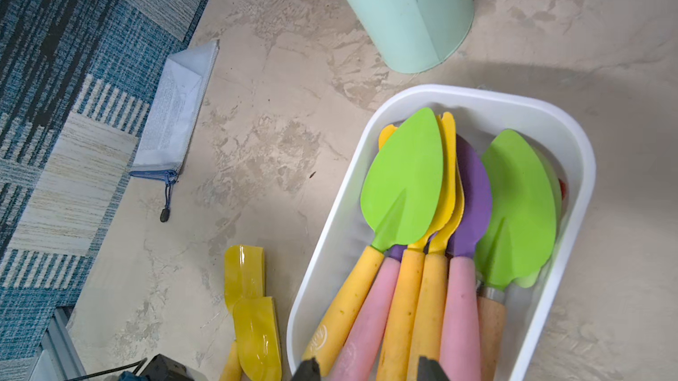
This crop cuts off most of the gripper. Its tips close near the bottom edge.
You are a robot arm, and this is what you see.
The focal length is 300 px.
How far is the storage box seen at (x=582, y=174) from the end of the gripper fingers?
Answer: ~16.5 cm.
